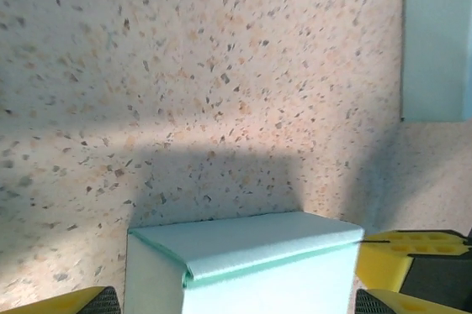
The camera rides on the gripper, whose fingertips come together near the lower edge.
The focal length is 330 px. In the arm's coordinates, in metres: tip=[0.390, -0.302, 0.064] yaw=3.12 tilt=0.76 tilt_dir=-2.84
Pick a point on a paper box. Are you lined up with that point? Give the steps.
Paper box: at (236, 301)
Going straight down, the gripper lands at: (213, 288)
Offset right in the picture ≈ 0.009 m
Offset up in the picture ≈ -0.009 m
Picture right, in the arm's axes = (cos(yaw), sin(yaw)) = (cos(3.12), sin(3.12)) = (-1.000, 0.022)
Picture up, in the arm's axes = (-sin(yaw), cos(yaw)) = (-0.022, -1.000)
Move = offset right × picture right + offset up × picture up = 0.009 × (-1.000, 0.022) + (-0.009) × (-0.022, -1.000) = (-0.009, 0.009) m
New position = tip + move = (0.390, -0.302) + (-0.009, 0.009) = (0.381, -0.293) m
Distance to move = √((-0.009)² + 0.009²) = 0.013 m
Lined up (within 0.02 m)? 0.013 < 0.02, so yes
